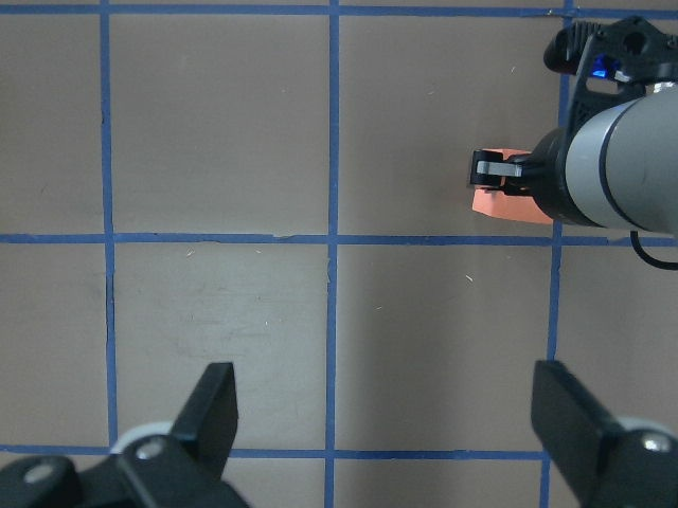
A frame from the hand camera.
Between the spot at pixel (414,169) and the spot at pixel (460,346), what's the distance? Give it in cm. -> 20.0 centimeters
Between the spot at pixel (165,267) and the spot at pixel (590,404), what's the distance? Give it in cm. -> 49.5 centimeters
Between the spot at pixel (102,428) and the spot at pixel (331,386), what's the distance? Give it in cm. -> 26.0 centimeters
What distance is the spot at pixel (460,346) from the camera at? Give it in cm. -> 54.5 centimeters
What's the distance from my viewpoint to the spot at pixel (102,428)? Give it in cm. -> 55.1 centimeters
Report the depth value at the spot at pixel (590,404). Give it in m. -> 0.115 meters
